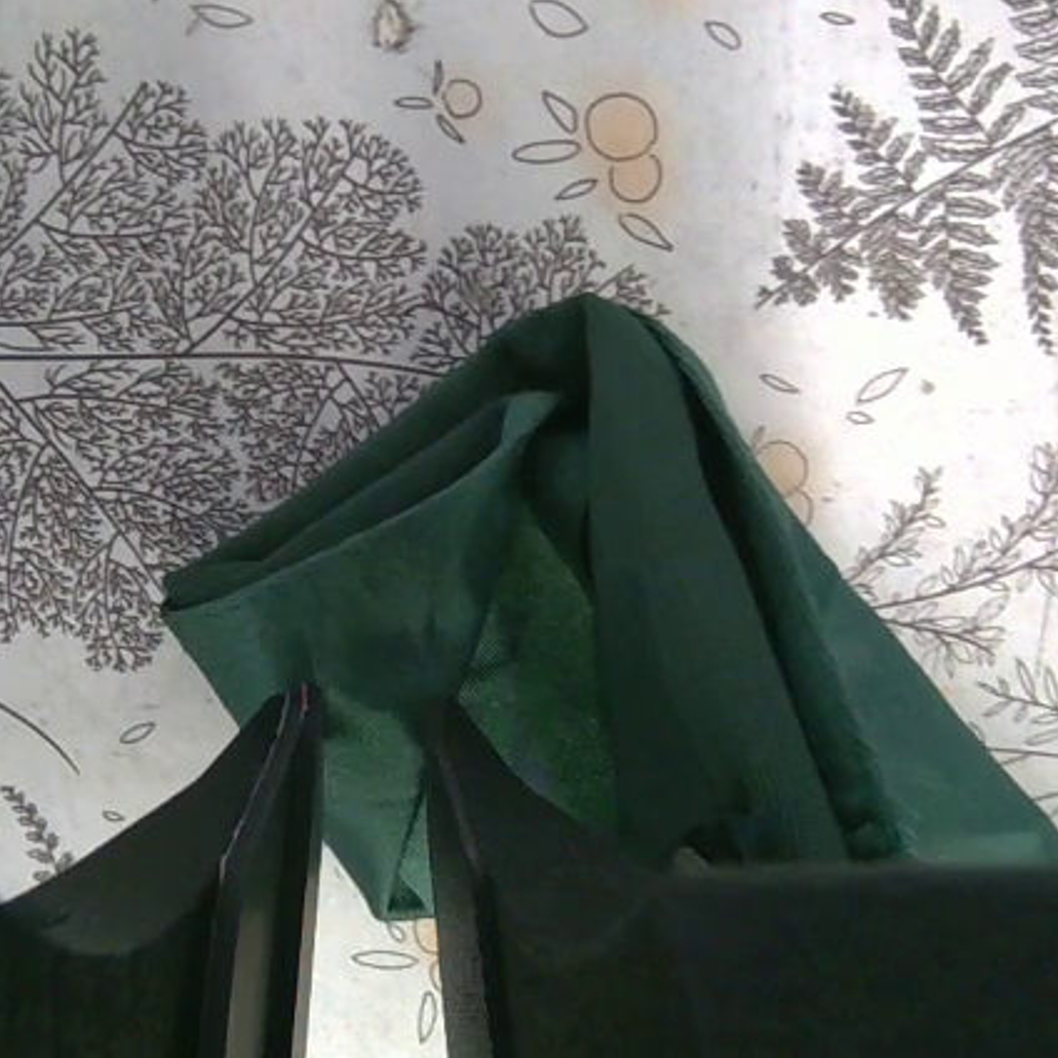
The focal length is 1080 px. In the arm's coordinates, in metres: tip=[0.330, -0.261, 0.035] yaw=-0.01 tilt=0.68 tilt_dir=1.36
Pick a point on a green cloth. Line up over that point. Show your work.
Green cloth: at (545, 560)
Spot straight below the gripper: (364, 695)
Gap right in the picture ≈ 0.027 m
Gap up in the picture ≈ 0.019 m
Picture right, in the arm's axes = (cos(yaw), sin(yaw)) = (cos(-0.01), sin(-0.01)) = (1.000, -0.010)
Picture up, in the arm's axes = (-sin(yaw), cos(yaw)) = (0.010, 1.000)
Move = gap right × picture right + gap up × picture up = 0.027 × (1.000, -0.010) + 0.019 × (0.010, 1.000) = (0.027, 0.019) m
Target = tip + move = (0.330, -0.261) + (0.027, 0.019) = (0.357, -0.242) m
Length of the move = √(0.027² + 0.019²) = 0.033 m
Lined up before the move (within 0.02 m)? 0.033 ≥ 0.02, so no
